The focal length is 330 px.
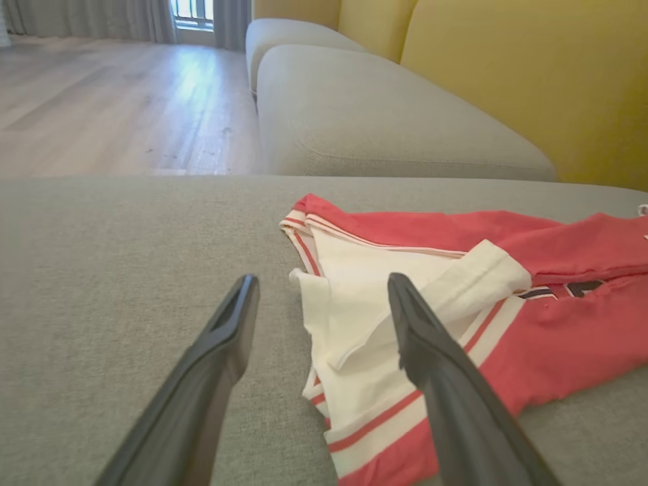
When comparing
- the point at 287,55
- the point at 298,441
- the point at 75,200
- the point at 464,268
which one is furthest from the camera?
the point at 287,55

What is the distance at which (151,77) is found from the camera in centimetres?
205.7

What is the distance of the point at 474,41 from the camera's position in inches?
39.45

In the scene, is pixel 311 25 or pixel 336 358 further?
pixel 311 25

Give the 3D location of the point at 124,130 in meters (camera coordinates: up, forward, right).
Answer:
(0.464, 1.354, -0.822)

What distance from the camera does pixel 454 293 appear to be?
186 mm

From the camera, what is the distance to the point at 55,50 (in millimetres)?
2384

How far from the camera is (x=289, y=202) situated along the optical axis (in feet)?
1.045

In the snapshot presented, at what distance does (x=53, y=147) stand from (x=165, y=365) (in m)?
1.396

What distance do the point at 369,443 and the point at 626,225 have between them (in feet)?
1.143

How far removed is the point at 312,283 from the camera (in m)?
0.184

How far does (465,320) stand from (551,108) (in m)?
0.777

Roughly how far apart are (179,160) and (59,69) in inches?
60.84

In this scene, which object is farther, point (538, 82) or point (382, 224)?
point (538, 82)

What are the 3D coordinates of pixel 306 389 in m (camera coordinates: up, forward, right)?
(-0.073, 0.162, -0.009)

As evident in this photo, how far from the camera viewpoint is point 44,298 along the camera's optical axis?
19.2 centimetres

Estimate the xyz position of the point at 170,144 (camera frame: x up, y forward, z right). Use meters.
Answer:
(0.390, 1.313, -0.609)

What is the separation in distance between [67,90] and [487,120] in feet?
6.527

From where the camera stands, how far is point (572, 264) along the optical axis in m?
0.254

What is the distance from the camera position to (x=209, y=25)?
313.7cm

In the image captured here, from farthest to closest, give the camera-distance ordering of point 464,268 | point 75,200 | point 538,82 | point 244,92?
point 244,92
point 538,82
point 75,200
point 464,268

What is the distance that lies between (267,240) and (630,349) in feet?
0.822

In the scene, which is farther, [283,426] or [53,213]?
[53,213]
